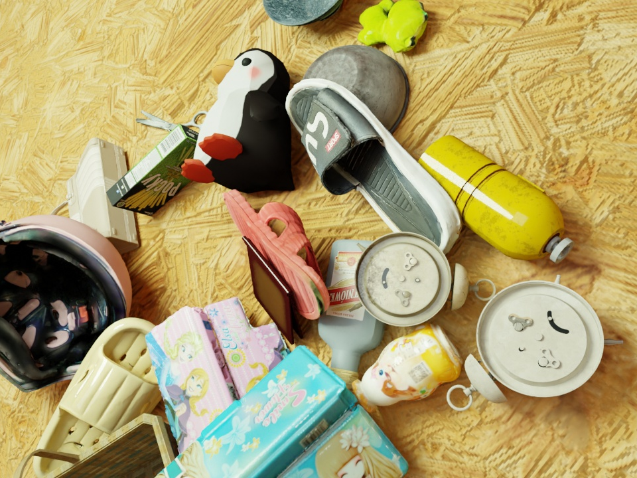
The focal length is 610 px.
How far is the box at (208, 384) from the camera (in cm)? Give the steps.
Edge pixels: (170, 430), (277, 329)
Actual size: about 16.5 cm
Apparent size = sqrt((277 - 170)^2 + (430 - 329)^2) = 147 px
Distance = focal length * actual size / apparent size = 610 * 16.5 / 147 = 68.5 cm
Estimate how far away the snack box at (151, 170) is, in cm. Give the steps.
Edge pixels: (117, 207), (197, 132)
Actual size: about 15.3 cm
Apparent size = sqrt((197 - 117)^2 + (207 - 132)^2) = 110 px
Distance = focal length * actual size / apparent size = 610 * 15.3 / 110 = 84.8 cm
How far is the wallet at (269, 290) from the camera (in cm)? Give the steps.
Edge pixels: (243, 237), (294, 343)
Actual size: about 13.3 cm
Apparent size = sqrt((294 - 243)^2 + (343 - 237)^2) = 118 px
Distance = focal length * actual size / apparent size = 610 * 13.3 / 118 = 68.8 cm
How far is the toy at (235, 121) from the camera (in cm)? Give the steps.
Edge pixels: (252, 48), (252, 192)
Actual size: about 18.7 cm
Apparent size = 192 - 48 = 144 px
Distance = focal length * actual size / apparent size = 610 * 18.7 / 144 = 79.2 cm
